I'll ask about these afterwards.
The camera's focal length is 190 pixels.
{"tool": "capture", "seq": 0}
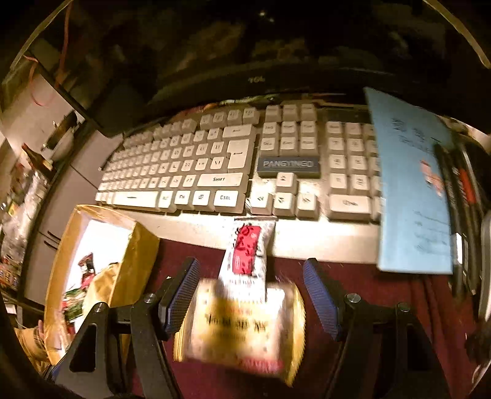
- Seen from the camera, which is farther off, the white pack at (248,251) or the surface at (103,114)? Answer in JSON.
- {"result": "surface at (103,114)"}
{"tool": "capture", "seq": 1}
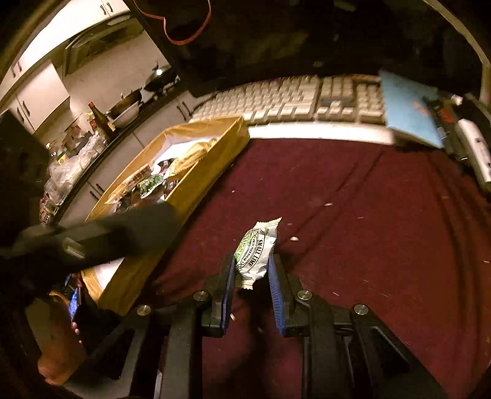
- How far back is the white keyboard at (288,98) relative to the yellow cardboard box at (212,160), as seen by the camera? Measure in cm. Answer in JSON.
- {"result_cm": 5}
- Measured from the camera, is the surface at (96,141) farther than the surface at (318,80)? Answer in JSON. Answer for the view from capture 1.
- {"result": true}
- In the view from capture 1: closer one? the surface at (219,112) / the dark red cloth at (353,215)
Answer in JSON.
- {"result": "dark red cloth at (353,215)"}
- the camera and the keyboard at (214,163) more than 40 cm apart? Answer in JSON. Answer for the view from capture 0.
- {"result": false}
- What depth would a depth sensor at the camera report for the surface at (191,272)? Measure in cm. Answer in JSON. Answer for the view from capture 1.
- {"result_cm": 17}
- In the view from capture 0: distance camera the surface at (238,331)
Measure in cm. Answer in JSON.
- {"result_cm": 11}
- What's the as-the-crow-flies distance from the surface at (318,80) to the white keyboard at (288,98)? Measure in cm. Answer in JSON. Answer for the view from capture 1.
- {"result_cm": 8}
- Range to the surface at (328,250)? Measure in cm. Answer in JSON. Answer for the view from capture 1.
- {"result_cm": 14}
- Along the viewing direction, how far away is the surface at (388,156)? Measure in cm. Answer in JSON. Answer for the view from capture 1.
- {"result_cm": 17}
